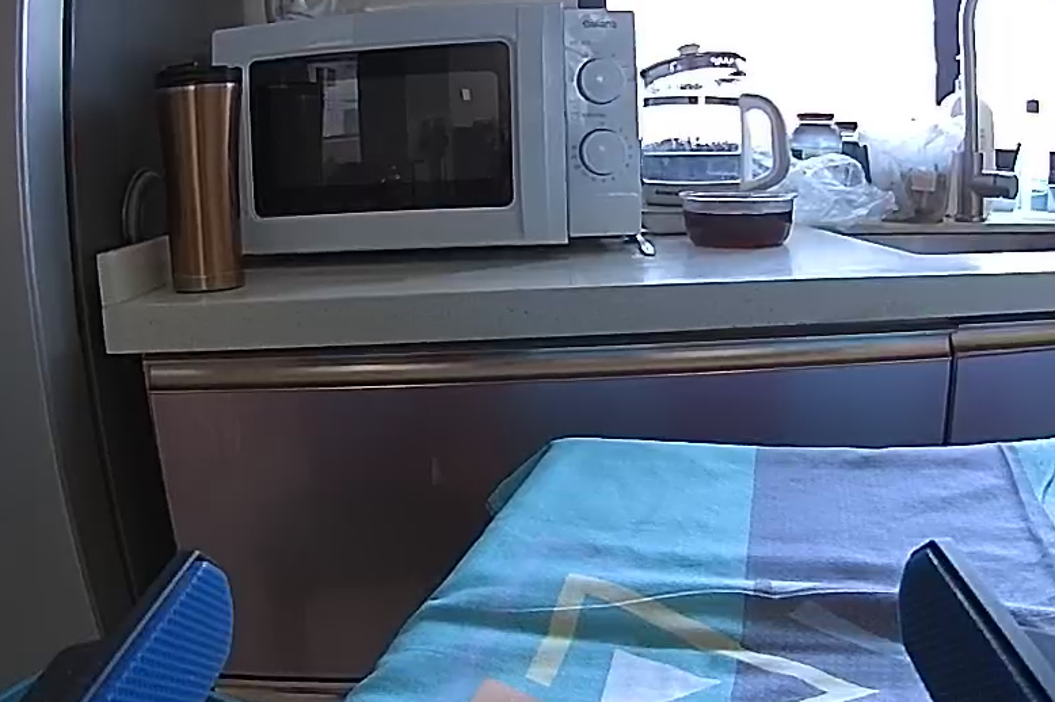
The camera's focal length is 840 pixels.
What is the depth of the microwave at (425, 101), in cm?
86.1
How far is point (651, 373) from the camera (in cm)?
68.6
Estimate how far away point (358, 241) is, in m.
0.838
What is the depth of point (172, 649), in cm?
8.9
